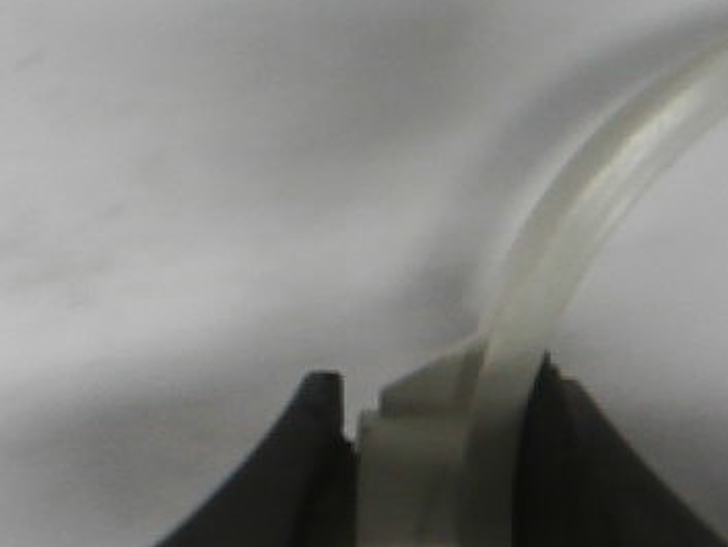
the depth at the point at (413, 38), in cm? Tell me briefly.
About 15.4 centimetres from the camera.
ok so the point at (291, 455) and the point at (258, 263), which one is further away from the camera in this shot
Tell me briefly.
The point at (258, 263) is the farther one.
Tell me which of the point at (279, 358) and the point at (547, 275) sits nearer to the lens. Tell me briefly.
Going with the point at (547, 275).
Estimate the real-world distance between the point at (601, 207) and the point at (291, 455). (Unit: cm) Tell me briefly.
It comes to 4.7 centimetres.
